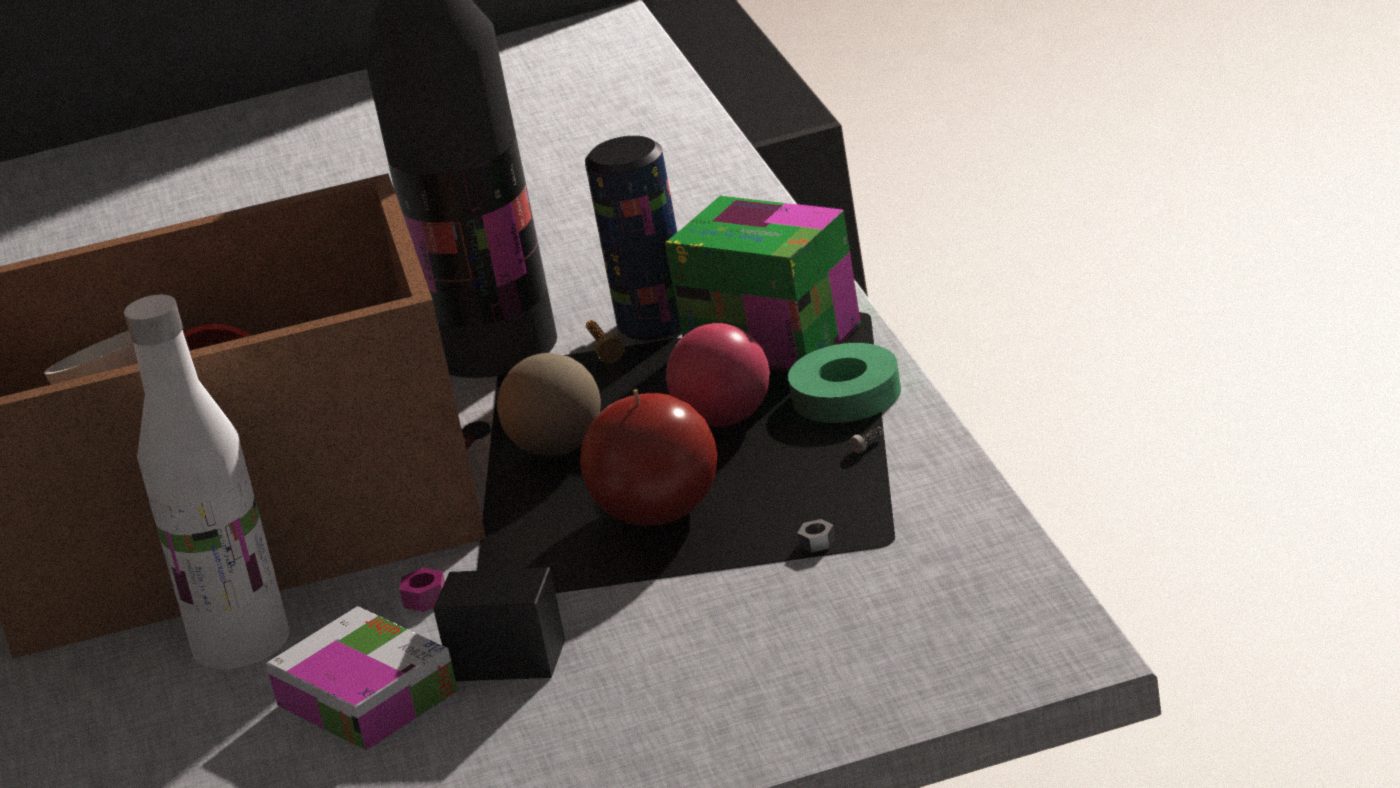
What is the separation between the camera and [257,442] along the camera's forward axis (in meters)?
1.994

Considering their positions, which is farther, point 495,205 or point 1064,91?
point 1064,91

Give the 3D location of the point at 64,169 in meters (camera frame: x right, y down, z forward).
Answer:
(-0.519, -0.183, 2.689)

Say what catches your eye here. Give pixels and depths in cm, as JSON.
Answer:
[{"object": "nut", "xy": [421, 589], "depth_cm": 199.2}]

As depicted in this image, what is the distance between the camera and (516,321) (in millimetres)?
2234

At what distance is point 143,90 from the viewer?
2.730 metres

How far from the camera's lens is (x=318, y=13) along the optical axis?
274.2cm

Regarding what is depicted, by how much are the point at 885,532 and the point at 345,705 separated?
34.9 centimetres

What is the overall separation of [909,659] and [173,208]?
0.943m

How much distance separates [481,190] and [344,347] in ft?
0.795

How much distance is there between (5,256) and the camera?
8.385 feet

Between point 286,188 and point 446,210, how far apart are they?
0.427 metres

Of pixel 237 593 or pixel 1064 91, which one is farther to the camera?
pixel 1064 91

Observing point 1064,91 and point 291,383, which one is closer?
point 291,383

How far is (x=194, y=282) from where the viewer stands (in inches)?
84.43

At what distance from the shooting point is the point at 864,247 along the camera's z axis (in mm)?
4165

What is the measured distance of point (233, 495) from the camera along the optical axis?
6.328ft

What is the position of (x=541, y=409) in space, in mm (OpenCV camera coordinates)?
(-101, 10, 2094)
